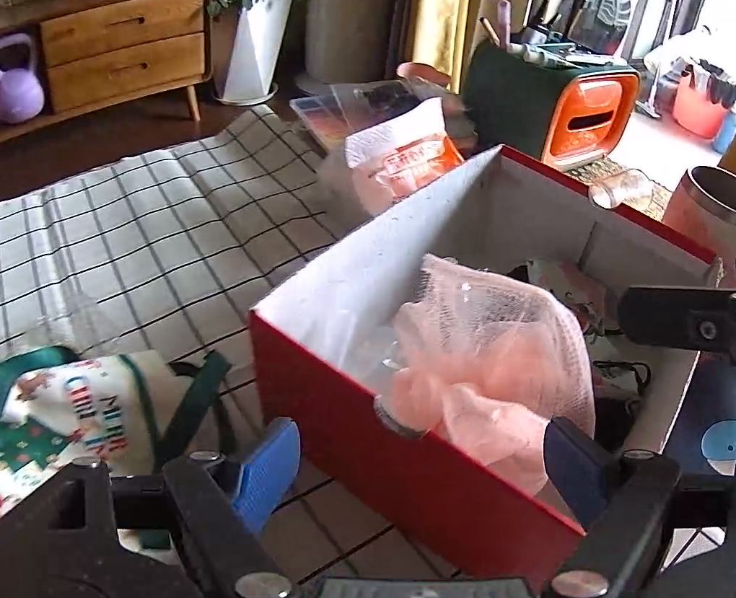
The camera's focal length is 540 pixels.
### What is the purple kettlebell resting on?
The wooden cabinet

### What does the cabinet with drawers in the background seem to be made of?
It seems to be made of wood.

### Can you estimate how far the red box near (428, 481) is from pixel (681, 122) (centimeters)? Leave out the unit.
268.9

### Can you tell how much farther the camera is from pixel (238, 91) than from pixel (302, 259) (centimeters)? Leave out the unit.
124.8

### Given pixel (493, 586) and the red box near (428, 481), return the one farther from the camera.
red box near (428, 481)

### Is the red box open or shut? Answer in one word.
Open

